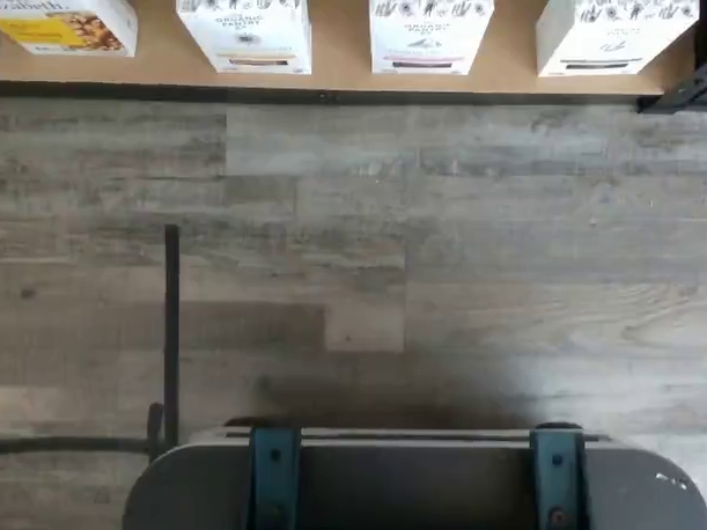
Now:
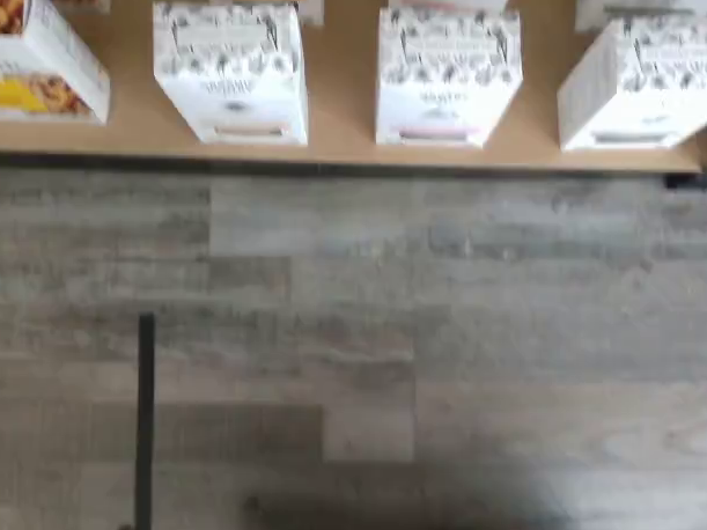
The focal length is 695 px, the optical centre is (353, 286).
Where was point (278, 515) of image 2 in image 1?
[288, 396]
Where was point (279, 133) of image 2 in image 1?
[285, 63]
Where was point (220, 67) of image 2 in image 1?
[233, 3]
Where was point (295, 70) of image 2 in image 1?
[297, 4]
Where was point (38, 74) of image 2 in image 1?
[77, 13]
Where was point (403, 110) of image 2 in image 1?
[392, 41]
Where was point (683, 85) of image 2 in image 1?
[633, 15]
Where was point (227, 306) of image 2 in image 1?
[242, 218]
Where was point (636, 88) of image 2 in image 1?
[592, 18]
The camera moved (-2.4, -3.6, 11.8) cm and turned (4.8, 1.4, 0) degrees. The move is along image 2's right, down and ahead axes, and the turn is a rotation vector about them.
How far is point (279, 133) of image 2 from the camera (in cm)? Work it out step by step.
In image 1: (285, 63)
Lens distortion: small
Without the rotation = (285, 63) rotated by (-4.8, -1.4, 0) degrees = (270, 125)
Parallax in x = 270 - 279 = -9 px, too small to triangulate
Estimated depth ≈ 74.0 cm
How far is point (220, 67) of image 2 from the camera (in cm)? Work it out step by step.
In image 1: (233, 3)
Lens distortion: small
Without the rotation = (233, 3) rotated by (-4.8, -1.4, 0) degrees = (219, 68)
Parallax in x = 219 - 220 = -1 px, too small to triangulate
Estimated depth ≈ 59.5 cm
